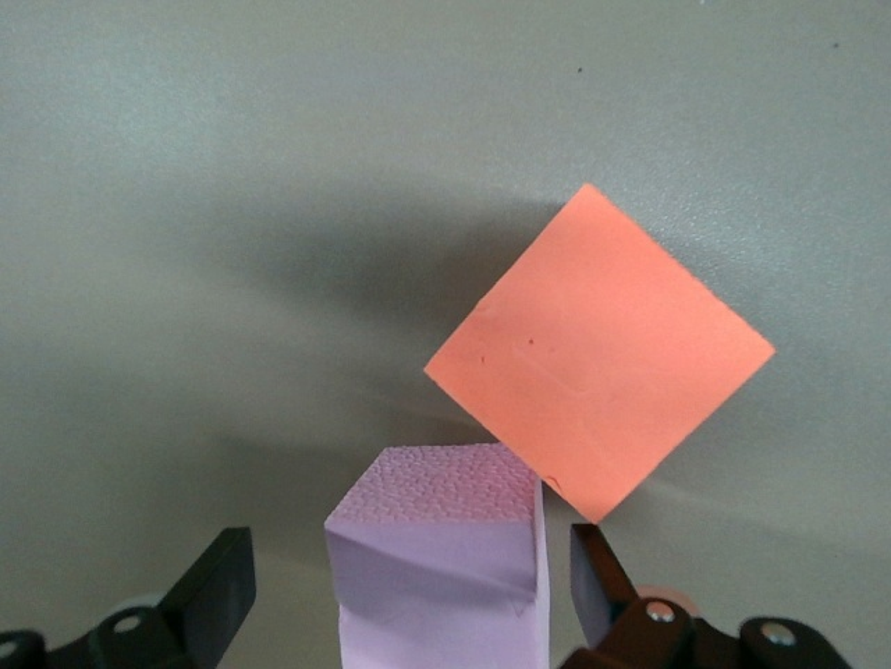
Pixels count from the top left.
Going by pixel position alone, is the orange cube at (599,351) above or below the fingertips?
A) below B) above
B
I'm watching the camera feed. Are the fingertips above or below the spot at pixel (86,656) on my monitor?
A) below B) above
B
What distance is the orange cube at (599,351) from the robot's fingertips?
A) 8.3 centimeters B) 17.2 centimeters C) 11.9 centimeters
A
